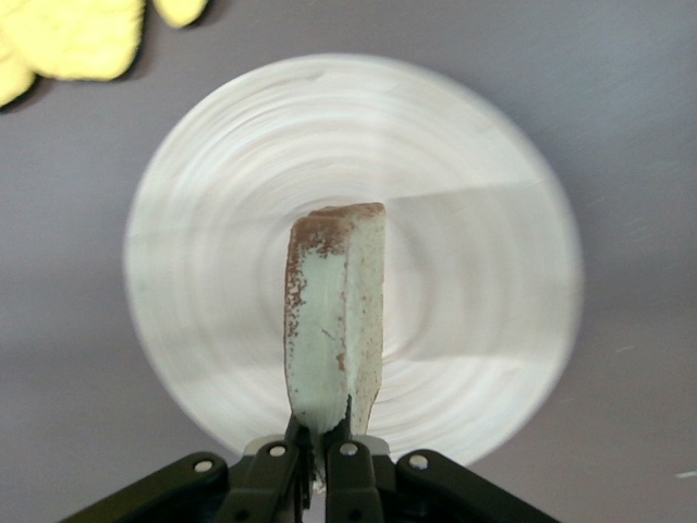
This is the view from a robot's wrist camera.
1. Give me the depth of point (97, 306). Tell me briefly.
Close to 35.4 cm.
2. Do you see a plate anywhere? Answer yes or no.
yes
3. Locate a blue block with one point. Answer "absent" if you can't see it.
absent
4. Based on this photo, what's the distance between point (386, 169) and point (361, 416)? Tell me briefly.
About 17.1 cm apart.
